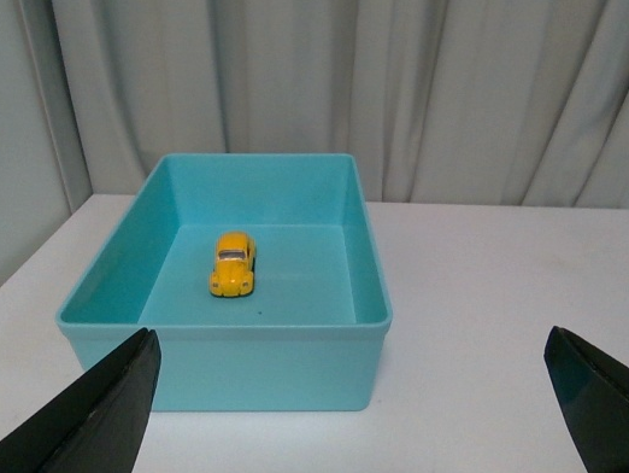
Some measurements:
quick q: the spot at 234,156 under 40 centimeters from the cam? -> No.
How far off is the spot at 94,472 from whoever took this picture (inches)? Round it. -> 3 inches.
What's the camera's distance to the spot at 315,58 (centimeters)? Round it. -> Looks like 57 centimeters.
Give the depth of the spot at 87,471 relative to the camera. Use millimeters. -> Estimated at 73 millimeters.
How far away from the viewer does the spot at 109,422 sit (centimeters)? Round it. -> About 8 centimeters.
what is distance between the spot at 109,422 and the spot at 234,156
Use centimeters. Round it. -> Straight line: 52 centimeters.
